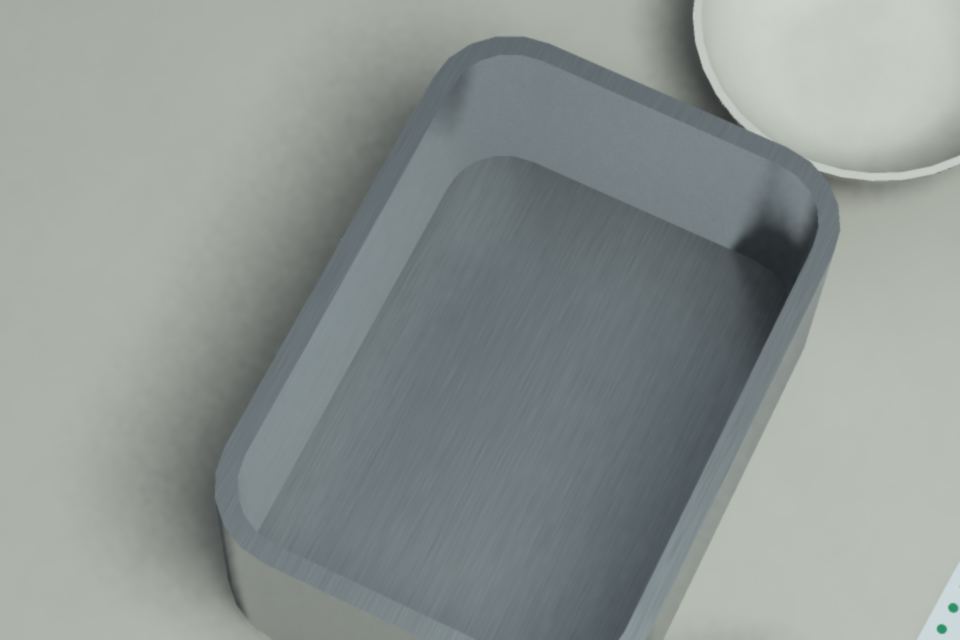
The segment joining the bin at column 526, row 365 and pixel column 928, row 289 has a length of 5.9 inches.
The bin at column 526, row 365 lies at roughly 41.2 inches from the camera.
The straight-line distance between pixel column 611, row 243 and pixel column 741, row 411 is 5.0 inches.
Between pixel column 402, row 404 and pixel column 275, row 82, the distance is 5.4 inches.
